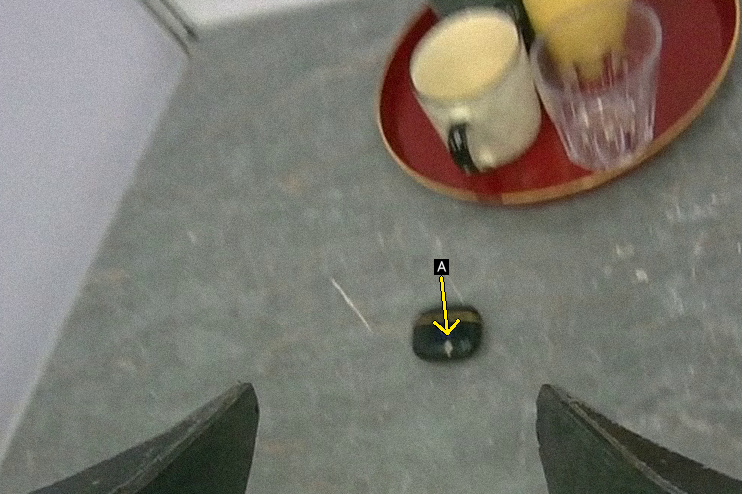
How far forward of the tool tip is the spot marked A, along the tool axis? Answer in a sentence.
The forward distance from the fingertips along the approach axis to the spot marked A is 0.185 m.
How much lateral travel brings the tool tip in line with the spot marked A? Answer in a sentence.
The side-to-side move that centers the gripper on the spot marked A is 0.035 m to the right.
